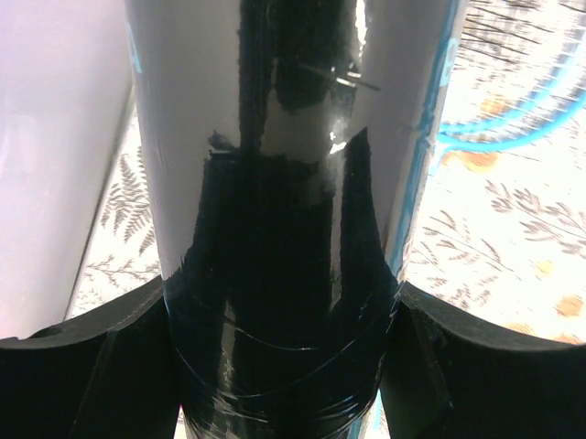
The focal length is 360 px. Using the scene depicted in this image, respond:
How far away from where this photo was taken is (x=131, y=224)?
33.6cm

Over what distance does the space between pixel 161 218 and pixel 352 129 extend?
46 millimetres

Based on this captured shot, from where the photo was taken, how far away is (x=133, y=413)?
3.37 inches

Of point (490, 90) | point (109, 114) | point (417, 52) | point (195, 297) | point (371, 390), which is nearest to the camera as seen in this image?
point (417, 52)

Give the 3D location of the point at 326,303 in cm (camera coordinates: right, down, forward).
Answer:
(0.9, 1.7, 7.7)

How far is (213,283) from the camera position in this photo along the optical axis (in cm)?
7.6

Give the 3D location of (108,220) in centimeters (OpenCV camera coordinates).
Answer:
(-16.9, -0.2, 34.0)

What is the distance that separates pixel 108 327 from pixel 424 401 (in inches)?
2.98

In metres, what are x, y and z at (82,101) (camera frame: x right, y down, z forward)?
(-0.170, -0.102, 0.297)

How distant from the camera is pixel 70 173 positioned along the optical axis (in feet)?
1.048

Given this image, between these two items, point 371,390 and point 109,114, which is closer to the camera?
point 371,390

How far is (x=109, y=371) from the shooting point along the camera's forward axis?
0.243 feet

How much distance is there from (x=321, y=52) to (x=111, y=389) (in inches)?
3.05

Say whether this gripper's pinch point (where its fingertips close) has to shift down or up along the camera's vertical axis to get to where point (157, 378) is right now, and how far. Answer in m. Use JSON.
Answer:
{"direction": "down", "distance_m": 0.027}

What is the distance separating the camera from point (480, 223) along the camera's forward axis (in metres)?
0.289

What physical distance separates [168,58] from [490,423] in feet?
0.276

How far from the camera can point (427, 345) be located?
0.084 m

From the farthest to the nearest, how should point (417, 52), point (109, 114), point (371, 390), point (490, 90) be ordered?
point (109, 114) > point (490, 90) > point (371, 390) > point (417, 52)

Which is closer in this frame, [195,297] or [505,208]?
[195,297]

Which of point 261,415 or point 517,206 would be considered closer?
point 261,415

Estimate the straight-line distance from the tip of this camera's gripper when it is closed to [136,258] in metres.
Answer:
0.237

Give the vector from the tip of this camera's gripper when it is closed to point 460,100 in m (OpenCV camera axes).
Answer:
(0.137, -0.113, 0.127)

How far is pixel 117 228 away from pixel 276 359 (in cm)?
30.3

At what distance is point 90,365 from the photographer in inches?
2.64

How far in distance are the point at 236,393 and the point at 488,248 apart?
270 mm

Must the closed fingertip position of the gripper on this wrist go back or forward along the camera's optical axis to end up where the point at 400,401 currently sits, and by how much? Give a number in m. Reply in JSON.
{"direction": "back", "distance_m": 0.045}

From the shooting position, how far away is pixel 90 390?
6.7 cm
